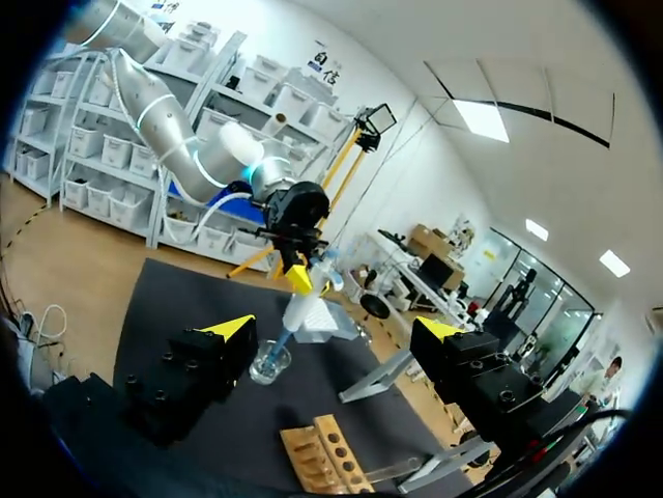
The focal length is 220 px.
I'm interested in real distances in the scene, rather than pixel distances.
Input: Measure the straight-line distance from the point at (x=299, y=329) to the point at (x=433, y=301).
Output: 163cm.
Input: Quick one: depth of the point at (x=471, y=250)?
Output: 486cm.
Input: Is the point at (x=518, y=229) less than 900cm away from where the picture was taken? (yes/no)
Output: Yes.
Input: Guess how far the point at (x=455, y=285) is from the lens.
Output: 336cm.
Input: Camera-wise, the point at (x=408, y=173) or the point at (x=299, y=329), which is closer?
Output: The point at (x=299, y=329).
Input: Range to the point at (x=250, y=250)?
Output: 182cm.
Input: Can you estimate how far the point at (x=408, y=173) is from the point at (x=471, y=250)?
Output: 343cm.
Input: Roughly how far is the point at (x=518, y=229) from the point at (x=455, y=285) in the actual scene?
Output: 295cm.
